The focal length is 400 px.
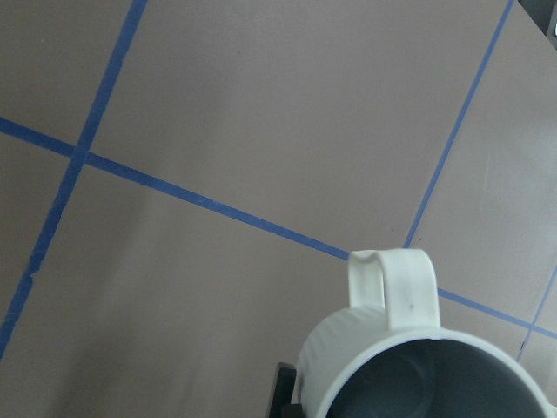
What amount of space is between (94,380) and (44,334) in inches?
2.50

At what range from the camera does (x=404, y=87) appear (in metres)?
0.47

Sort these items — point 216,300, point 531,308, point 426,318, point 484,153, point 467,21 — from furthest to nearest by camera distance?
point 531,308 > point 484,153 > point 467,21 > point 216,300 > point 426,318

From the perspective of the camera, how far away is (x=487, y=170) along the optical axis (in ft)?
1.91

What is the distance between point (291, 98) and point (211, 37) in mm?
97

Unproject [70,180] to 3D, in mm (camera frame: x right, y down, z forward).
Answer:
(-166, -24, 321)

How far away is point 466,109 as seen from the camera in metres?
0.53

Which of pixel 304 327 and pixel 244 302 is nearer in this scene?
pixel 244 302

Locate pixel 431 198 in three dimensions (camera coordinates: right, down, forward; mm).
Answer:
(201, -16, 535)

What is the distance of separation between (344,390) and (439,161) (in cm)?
39.8

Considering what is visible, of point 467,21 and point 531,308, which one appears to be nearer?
point 467,21

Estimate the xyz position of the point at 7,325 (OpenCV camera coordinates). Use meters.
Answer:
(-0.214, 0.090, 0.318)

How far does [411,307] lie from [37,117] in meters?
0.29

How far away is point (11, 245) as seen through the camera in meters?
0.31

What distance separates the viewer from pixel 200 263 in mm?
390

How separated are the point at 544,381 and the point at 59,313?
2.949 ft

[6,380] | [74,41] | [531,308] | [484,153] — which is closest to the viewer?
[74,41]

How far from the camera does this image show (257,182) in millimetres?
403

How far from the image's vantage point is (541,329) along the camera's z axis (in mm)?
761

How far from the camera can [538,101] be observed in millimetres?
611

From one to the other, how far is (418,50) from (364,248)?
0.794 feet

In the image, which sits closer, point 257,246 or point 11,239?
point 11,239

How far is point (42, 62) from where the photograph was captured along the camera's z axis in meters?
0.30
